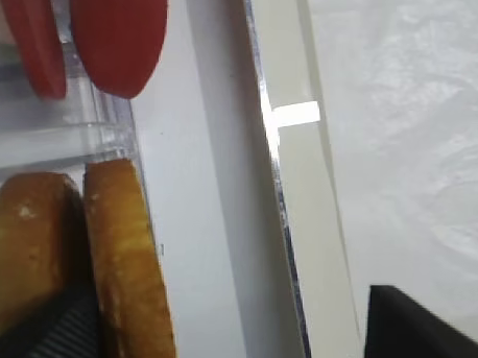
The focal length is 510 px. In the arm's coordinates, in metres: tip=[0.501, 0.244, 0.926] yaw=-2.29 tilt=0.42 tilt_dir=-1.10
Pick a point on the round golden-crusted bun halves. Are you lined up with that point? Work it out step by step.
Round golden-crusted bun halves: at (129, 311)
Where the gripper would land: (190, 269)
Error right in the picture ≈ -0.024 m
Error up in the picture ≈ 0.002 m
Picture right, in the arm's axes = (cos(yaw), sin(yaw)) = (cos(-2.29), sin(-2.29)) = (-0.659, -0.752)
Picture up, in the arm's axes = (-sin(yaw), cos(yaw)) = (0.752, -0.659)
Move = error right * picture right + error up * picture up = -0.024 * (-0.659, -0.752) + 0.002 * (0.752, -0.659) = (0.017, 0.017) m
Target = tip + move = (0.501, 0.244) + (0.017, 0.017) = (0.518, 0.261) m
Distance to move = sqrt(0.017^2 + 0.017^2) = 0.024 m
Lined up (within 0.02 m)? 0.024 >= 0.02, so no
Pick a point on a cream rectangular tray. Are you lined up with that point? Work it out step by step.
Cream rectangular tray: at (297, 196)
Where the gripper would land: (190, 269)
Error right in the picture ≈ 0.050 m
Error up in the picture ≈ 0.033 m
Picture right, in the arm's axes = (cos(yaw), sin(yaw)) = (cos(-2.29), sin(-2.29)) = (-0.659, -0.752)
Picture up, in the arm's axes = (-sin(yaw), cos(yaw)) = (0.752, -0.659)
Move = error right * picture right + error up * picture up = 0.050 * (-0.659, -0.752) + 0.033 * (0.752, -0.659) = (-0.008, -0.059) m
Target = tip + move = (0.501, 0.244) + (-0.008, -0.059) = (0.493, 0.185) m
Distance to move = sqrt((-0.008)^2 + (-0.059)^2) = 0.060 m
Lined up (within 0.02 m)? 0.060 >= 0.02, so no
